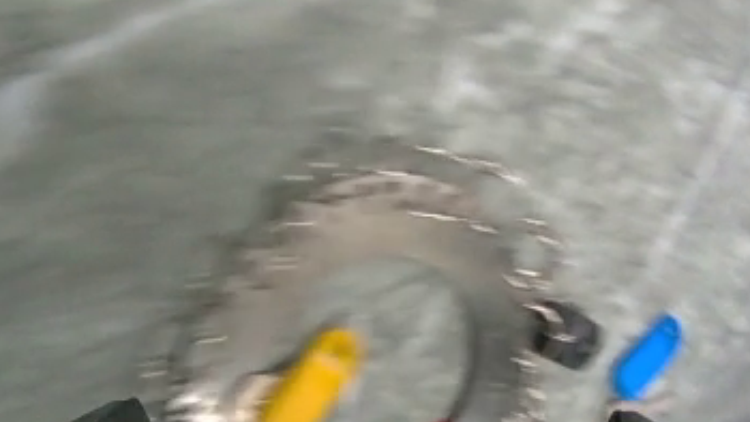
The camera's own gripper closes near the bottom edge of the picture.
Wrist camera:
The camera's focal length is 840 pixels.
Relative to my fingertips, how far to the side is the yellow-headed key located at column 318, row 378?
In the left-right direction, the yellow-headed key located at column 318, row 378 is displaced from the claw by 2.2cm to the left.
Estimate how much forward motion is left before the fingertips draw even with the yellow-headed key located at column 318, row 378.
To be level with the yellow-headed key located at column 318, row 378, the gripper must still advance 7.2cm.
